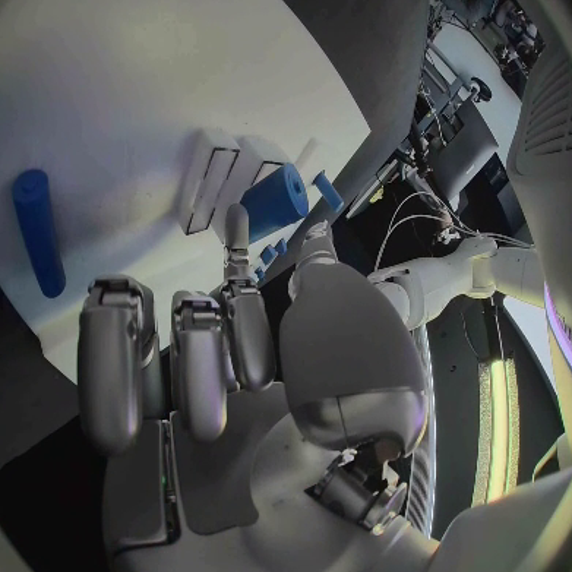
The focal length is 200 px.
Pixel (x=419, y=290) lies at roughly 32.4 cm from the camera.
From pixel (x=240, y=107) to pixel (x=322, y=79) it is 6.9 cm.
From the camera's viewpoint, the farther of pixel (x=185, y=262) and pixel (x=246, y=110) is pixel (x=185, y=262).
Pixel (x=185, y=262) and pixel (x=246, y=110) are 11.8 cm apart.
The distance between the lens and pixel (x=296, y=144) is 15.0 cm.
In camera coordinates, pixel (x=322, y=79) has a depth of 10.9 cm.
Pixel (x=240, y=107) lies at roughly 8.6 cm from the camera.
Seen from the camera, pixel (x=207, y=195) lies at a depth of 10.3 cm.
